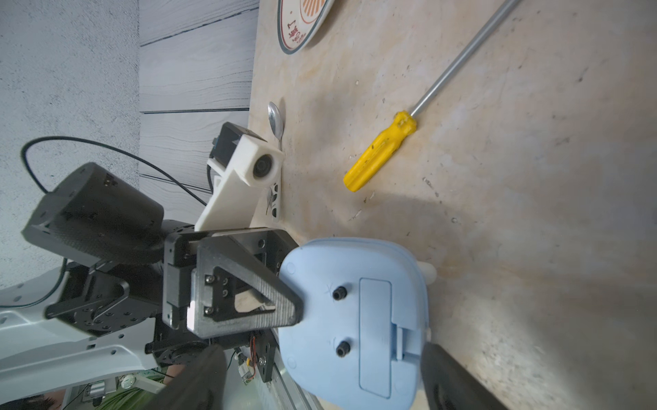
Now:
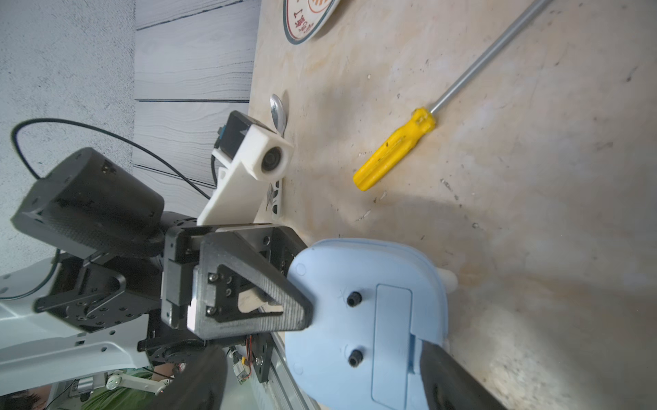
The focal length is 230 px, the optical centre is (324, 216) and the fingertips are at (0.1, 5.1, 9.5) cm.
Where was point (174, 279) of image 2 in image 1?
[173, 282]
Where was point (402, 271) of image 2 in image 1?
[382, 265]
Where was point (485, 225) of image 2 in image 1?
[463, 219]
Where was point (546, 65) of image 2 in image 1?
[511, 68]
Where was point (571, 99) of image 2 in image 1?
[533, 99]
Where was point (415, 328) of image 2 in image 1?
[395, 318]
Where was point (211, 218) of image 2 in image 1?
[207, 224]
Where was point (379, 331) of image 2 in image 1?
[363, 322]
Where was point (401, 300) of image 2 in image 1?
[382, 292]
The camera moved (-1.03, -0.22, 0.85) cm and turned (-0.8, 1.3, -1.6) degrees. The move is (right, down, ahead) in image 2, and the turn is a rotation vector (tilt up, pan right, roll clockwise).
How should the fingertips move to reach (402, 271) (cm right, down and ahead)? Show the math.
Same point in image 1: (382, 265)
Lens distortion: small
With the camera's turn undone = (382, 265) rotated by (0.8, -1.3, 1.6) degrees = (375, 263)
Disparity in x = 375 − 402 = -27 px
Pixels from centre = 375 − 324 = 51 px
Depth = (focal length × move right − pixels from centre × move ahead) ÷ disparity = (230 × (-1.03) − 51 × 0.85) ÷ (-27) = (-236.9 − 43.35) ÷ (-27) = -280.25 ÷ (-27) = 10.4 cm
Right of the camera ≈ 3.5 cm
Down from the camera ≈ 2.3 cm
From the fingertips = (right, down, depth) − fingertips = (3.5, 2.3, 10.4) − (0.1, 5.1, 9.5) = (3.4, -2.8, 0.9) cm
Between the fingers? no
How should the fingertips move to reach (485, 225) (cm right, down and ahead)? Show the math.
Same point in image 1: (463, 219)
Lens distortion: small
With the camera's turn undone = (463, 219) rotated by (0.8, -1.3, 1.6) degrees = (456, 220)
Disparity in x = 456 − 485 = -29 px
Pixels from centre = 456 − 324 = 132 px
Depth = (focal length × move right − pixels from centre × move ahead) ÷ disparity = (230 × (-1.03) − 132 × 0.85) ÷ (-29) = (-236.9 − 112.2) ÷ (-29) = -349.1 ÷ (-29) = 12.0 cm
Right of the camera = (x − centre x) × depth ÷ focal length = (485 − 324) × 12.0 ÷ 230 = 8.4 cm
Down from the camera = (y − centre y) × depth ÷ focal length = (225 − 216) × 12.0 ÷ 230 = 0.5 cm
From the fingertips = (right, down, depth) − fingertips = (8.4, 0.5, 12.0) − (0.1, 5.1, 9.5) = (8.3, -4.6, 2.5) cm
Between the fingers? no
